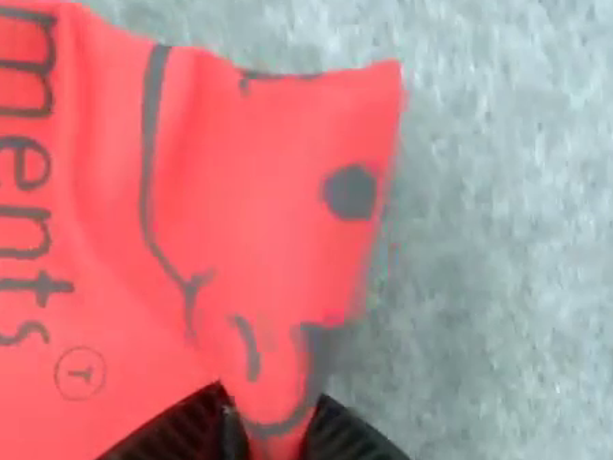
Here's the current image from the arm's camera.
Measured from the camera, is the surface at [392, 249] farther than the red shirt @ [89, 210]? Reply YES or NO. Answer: YES
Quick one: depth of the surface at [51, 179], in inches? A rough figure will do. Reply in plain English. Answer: The camera sees the surface at [51, 179] at a depth of 5 in.
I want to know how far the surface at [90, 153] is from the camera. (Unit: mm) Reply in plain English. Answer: The distance between the lens and the surface at [90, 153] is 124 mm.
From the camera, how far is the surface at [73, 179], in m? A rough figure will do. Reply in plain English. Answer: From where the picture was taken, the surface at [73, 179] is about 0.12 m away.
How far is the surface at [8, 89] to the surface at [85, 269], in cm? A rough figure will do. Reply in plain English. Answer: Measured in 3D, the distance from the surface at [8, 89] to the surface at [85, 269] is 4 cm.
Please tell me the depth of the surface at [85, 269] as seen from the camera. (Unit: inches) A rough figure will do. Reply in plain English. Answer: The camera is separated from the surface at [85, 269] by 5 in.
